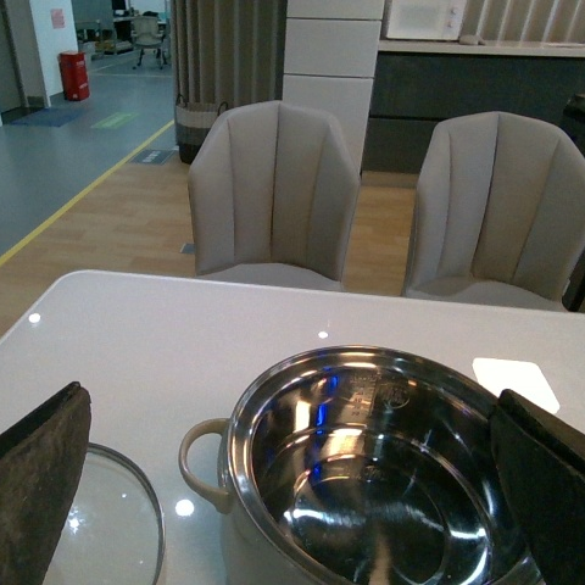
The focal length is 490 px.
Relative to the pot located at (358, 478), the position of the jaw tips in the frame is higher.
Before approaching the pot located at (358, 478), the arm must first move 0.099 m to the right and 0.296 m down.
